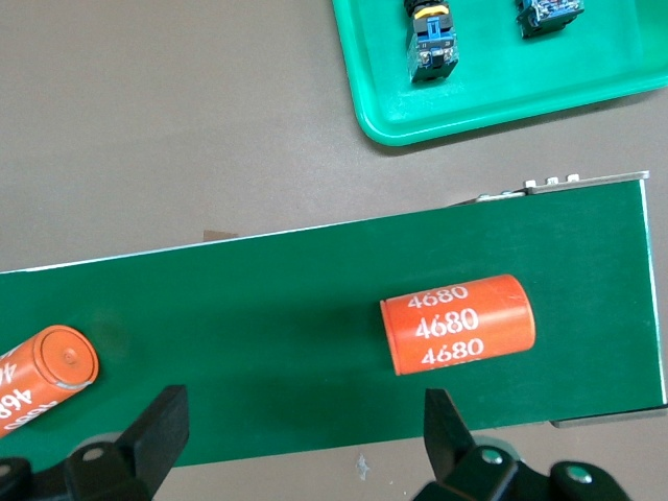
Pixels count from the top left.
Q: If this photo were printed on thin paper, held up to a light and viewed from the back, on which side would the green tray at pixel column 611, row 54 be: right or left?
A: left
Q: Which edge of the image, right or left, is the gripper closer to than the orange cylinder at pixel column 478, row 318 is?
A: left
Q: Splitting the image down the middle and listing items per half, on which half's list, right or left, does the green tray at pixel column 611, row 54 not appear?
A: left
